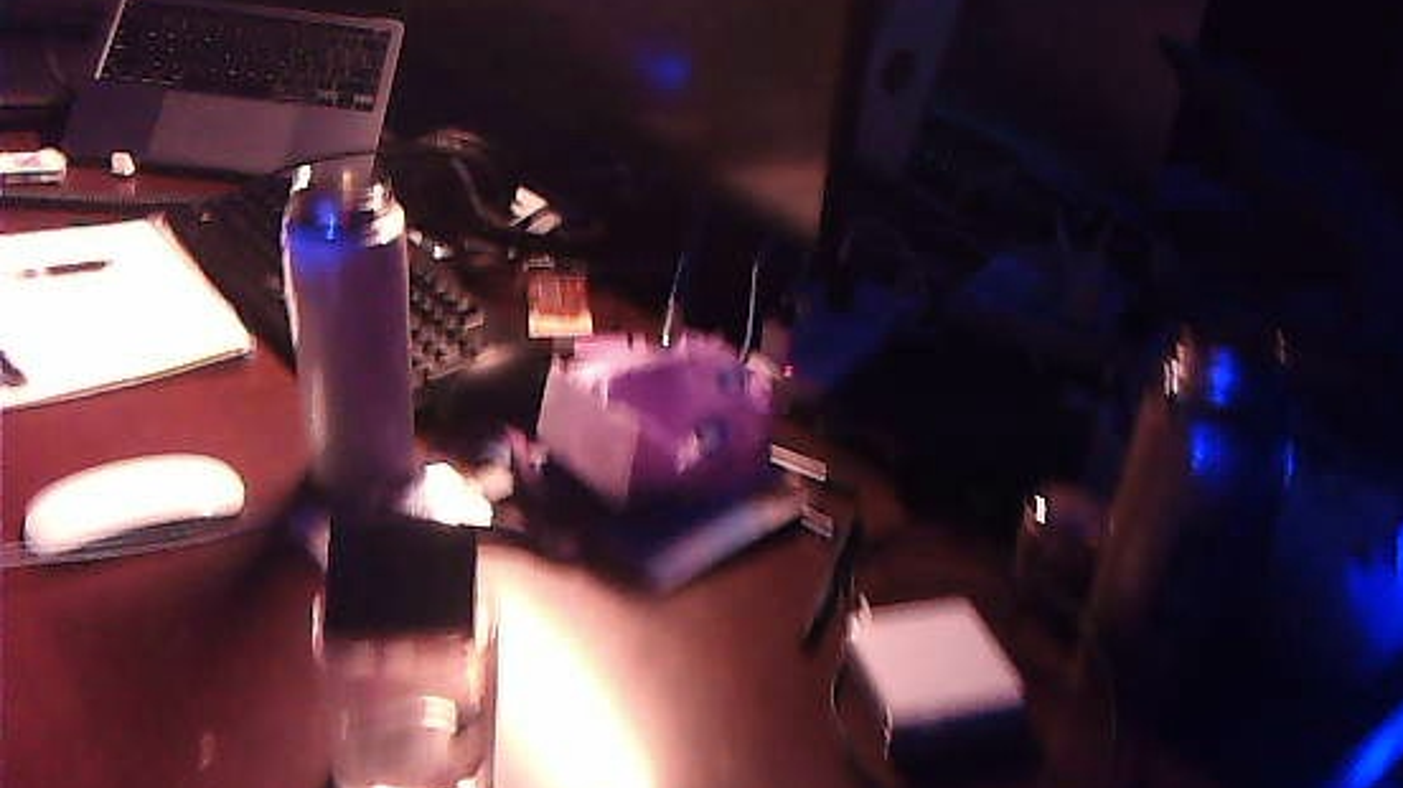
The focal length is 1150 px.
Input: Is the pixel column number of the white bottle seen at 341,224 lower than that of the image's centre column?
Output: yes
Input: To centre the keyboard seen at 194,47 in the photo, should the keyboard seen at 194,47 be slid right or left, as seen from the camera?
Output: right
